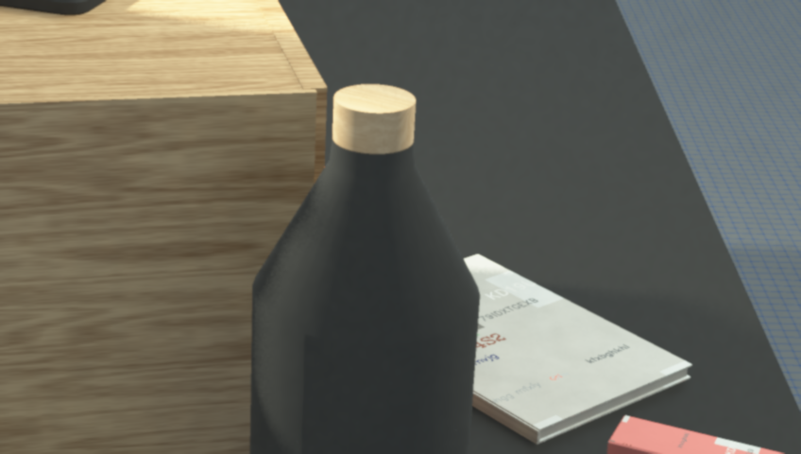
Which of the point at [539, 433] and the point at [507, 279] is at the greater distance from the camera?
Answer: the point at [507, 279]
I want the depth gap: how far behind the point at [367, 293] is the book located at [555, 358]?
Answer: roughly 47 centimeters
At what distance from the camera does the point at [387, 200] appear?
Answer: roughly 66 centimeters
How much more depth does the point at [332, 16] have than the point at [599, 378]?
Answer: roughly 67 centimeters
